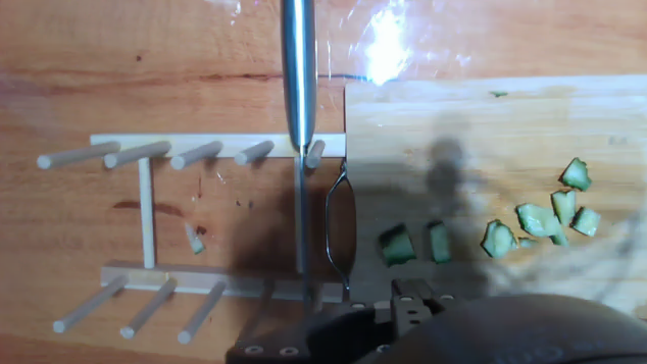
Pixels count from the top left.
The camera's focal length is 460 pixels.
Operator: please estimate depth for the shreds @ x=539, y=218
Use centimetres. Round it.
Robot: Around 37 cm.
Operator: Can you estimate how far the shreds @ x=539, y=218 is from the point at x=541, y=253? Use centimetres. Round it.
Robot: Around 3 cm.
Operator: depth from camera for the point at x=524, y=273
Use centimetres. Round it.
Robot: Around 39 cm.
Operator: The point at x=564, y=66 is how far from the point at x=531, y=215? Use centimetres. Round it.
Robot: Around 12 cm.
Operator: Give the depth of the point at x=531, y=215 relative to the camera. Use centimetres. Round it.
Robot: Around 37 cm.
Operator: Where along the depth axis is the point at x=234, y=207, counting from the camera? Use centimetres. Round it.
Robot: Around 41 cm.
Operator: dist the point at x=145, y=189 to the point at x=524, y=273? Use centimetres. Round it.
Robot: Around 33 cm.
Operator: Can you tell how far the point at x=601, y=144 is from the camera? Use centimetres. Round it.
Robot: Around 37 cm.
